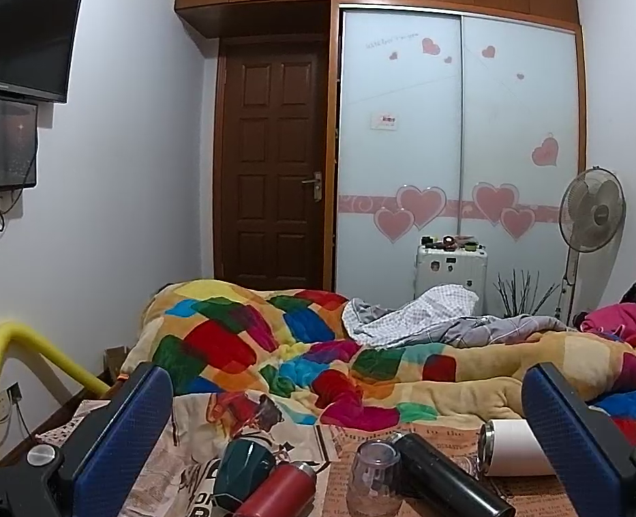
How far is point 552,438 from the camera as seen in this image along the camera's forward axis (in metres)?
0.085

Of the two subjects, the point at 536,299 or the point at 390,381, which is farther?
the point at 536,299

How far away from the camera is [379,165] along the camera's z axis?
2.322 metres

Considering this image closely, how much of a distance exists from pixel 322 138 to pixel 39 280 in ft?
6.973

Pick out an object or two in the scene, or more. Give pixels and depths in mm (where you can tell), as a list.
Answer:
- black flask [452,490]: 424 mm
- clear cup [374,480]
- dark green cup [241,470]: 474 mm
- patchwork quilt [292,347]: 1157 mm
- standing fan [592,211]: 1689 mm
- sliding wardrobe [456,149]: 2245 mm

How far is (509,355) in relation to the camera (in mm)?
890

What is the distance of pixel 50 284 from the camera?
1405mm

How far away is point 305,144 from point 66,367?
85.79 inches

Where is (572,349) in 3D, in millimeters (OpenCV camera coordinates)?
(573, 212, 811)

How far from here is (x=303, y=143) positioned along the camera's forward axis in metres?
2.929

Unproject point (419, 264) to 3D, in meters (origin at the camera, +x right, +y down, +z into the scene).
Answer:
(0.510, 0.030, 2.070)

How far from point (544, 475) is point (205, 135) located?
119.04 inches

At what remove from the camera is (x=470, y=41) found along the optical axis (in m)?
2.103

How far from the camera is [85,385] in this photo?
1.427m

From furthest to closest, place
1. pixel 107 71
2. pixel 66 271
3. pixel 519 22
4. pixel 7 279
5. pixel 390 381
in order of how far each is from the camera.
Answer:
1. pixel 519 22
2. pixel 107 71
3. pixel 66 271
4. pixel 7 279
5. pixel 390 381

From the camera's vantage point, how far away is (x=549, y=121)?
2128 mm

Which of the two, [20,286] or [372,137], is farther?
[372,137]

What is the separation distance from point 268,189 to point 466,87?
1.556 m
